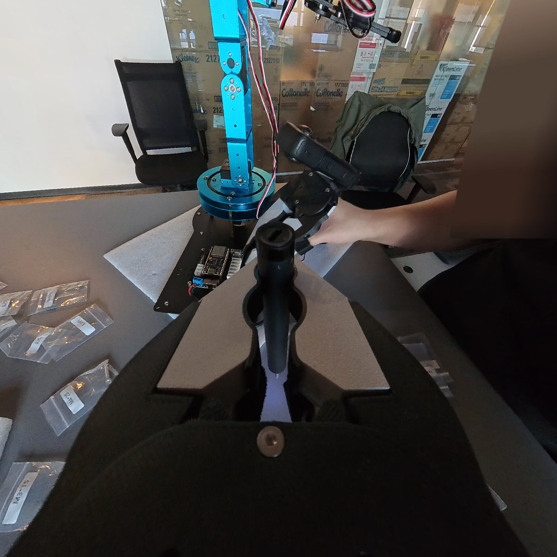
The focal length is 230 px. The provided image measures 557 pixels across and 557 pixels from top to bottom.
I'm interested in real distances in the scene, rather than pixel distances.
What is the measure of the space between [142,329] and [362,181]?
1.744 metres

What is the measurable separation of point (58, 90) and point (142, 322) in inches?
96.52

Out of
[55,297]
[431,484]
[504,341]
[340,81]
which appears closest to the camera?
[431,484]

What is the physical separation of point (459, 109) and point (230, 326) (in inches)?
159.66

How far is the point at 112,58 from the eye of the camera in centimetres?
165.5

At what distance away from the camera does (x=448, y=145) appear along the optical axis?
10.310ft

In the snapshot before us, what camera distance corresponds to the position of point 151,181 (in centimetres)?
168.4

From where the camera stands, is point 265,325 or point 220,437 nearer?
point 220,437

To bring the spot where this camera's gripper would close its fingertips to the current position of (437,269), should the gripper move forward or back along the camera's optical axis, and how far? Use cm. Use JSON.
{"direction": "forward", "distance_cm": 72.5}

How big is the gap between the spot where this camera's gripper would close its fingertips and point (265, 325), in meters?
0.045

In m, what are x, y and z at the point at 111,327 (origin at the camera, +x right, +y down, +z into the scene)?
(-0.203, 0.059, 0.284)

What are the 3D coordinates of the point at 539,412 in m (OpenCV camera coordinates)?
(0.264, 0.135, 0.236)

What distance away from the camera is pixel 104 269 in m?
0.339

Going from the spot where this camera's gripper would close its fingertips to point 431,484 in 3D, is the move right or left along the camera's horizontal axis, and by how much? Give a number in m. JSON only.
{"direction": "right", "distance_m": 0.029}

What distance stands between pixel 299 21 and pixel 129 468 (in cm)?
276.2

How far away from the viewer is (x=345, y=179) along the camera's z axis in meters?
0.290

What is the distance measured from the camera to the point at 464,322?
304mm

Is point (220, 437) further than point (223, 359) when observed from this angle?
No

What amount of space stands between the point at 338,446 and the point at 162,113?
7.991 feet

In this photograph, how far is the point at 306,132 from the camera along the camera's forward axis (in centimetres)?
23.2

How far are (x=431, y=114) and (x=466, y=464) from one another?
377.6 cm

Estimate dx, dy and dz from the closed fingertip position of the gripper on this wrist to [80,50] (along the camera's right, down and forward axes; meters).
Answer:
(-1.343, -1.534, 1.431)

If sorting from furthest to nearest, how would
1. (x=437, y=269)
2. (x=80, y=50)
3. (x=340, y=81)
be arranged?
1. (x=340, y=81)
2. (x=80, y=50)
3. (x=437, y=269)

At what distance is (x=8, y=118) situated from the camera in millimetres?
1724

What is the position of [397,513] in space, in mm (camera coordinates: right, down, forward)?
(21, 41, 41)

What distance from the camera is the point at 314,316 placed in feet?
0.289

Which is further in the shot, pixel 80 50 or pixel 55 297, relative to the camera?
pixel 80 50
